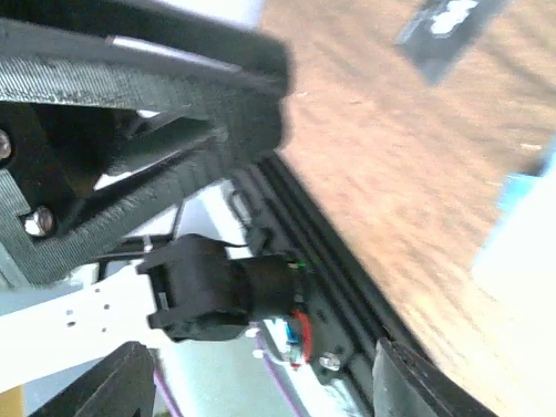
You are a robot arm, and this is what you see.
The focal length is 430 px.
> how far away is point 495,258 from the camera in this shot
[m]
0.245 m
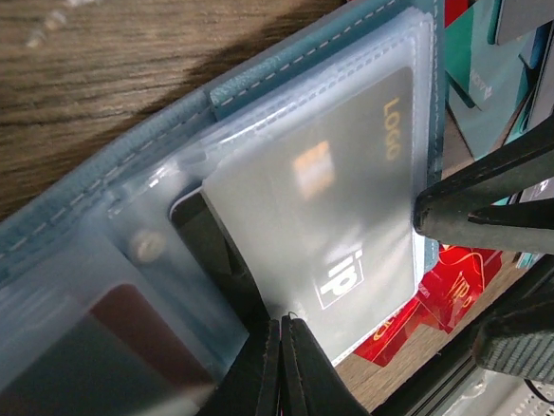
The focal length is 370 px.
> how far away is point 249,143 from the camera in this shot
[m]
0.062 m
